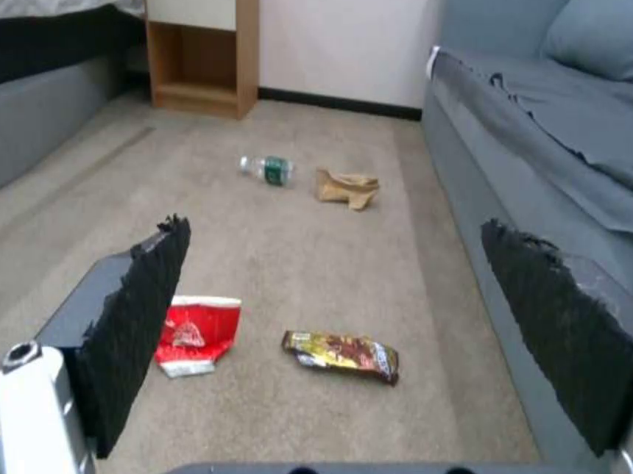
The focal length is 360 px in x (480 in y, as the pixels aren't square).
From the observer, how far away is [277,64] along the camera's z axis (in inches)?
69.05

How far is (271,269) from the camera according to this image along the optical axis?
79.5 centimetres

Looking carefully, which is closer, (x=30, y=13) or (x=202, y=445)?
(x=202, y=445)

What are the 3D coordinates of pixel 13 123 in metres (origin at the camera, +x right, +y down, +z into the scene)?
(-0.823, -0.231, 0.942)

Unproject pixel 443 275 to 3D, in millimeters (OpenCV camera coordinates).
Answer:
(295, 67, 841)

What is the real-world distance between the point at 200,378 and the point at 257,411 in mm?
104

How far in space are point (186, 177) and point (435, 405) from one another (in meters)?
0.852

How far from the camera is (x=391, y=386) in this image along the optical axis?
1.957 feet

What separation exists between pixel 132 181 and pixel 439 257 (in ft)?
2.850

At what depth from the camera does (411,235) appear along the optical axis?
962mm

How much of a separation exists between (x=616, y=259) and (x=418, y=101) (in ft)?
4.763

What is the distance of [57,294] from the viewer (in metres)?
0.668

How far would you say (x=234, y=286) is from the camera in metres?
0.741

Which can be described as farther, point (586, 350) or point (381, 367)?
point (381, 367)

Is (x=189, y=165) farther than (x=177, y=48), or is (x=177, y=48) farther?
(x=177, y=48)

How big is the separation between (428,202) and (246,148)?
65.3 cm

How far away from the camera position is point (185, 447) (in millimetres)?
483

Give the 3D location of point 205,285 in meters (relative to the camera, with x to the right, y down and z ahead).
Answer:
(-0.228, 0.075, 0.732)

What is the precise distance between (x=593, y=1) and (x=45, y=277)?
1647 millimetres

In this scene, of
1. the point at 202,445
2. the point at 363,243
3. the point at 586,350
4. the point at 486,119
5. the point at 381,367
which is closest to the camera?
the point at 586,350

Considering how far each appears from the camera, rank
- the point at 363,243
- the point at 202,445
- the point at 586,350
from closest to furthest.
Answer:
the point at 586,350 < the point at 202,445 < the point at 363,243

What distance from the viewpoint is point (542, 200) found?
1.789 feet

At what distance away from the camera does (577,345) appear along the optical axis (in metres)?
0.088
